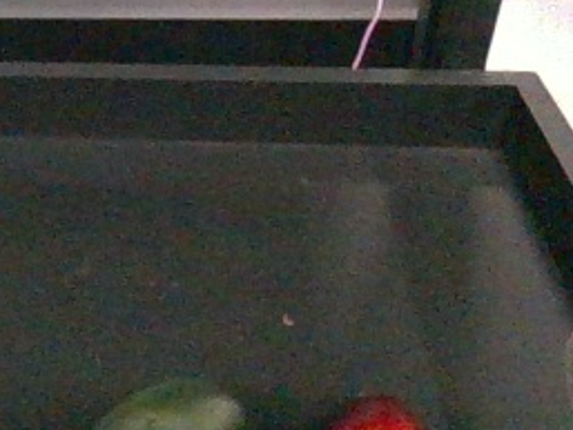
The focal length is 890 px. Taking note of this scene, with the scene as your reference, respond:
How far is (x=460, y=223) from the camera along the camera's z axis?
0.770 meters

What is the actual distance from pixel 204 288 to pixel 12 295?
0.144 metres

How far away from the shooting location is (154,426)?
518 millimetres

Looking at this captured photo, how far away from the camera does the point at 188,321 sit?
647 mm

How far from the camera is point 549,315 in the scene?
27.38 inches

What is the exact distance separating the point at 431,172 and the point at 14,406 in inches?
16.82

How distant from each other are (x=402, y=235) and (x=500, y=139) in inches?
6.35

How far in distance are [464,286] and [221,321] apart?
0.190 metres

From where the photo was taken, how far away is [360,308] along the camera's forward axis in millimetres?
680

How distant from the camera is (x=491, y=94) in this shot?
0.823 metres

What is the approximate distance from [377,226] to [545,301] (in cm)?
13.7

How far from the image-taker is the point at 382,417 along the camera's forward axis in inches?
20.93

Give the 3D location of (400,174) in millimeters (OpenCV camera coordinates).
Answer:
(98, -37, 815)

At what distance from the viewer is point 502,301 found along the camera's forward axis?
70.1 centimetres

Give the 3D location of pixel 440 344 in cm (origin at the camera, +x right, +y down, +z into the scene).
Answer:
(10.5, 8.9, 66.0)

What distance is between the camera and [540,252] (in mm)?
749

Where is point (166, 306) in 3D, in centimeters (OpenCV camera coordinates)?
(-8.9, 6.7, 65.7)

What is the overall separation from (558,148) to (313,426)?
1.049ft
